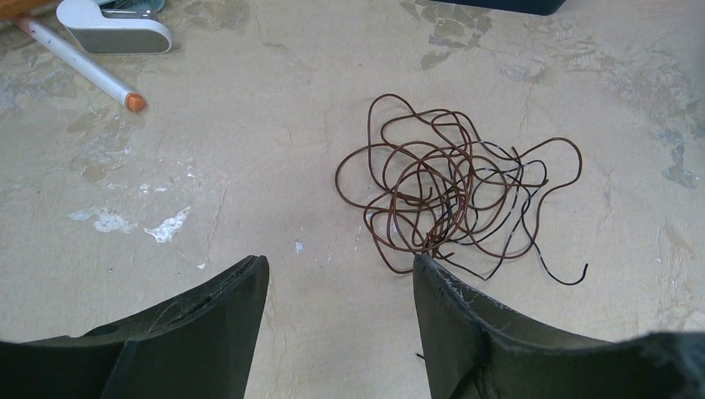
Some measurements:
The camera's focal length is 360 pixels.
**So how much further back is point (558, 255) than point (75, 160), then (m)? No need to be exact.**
0.04 m.

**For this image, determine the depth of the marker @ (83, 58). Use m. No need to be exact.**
0.25 m.

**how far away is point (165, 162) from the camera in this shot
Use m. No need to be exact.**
0.25 m.

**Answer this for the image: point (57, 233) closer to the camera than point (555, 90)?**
Yes.

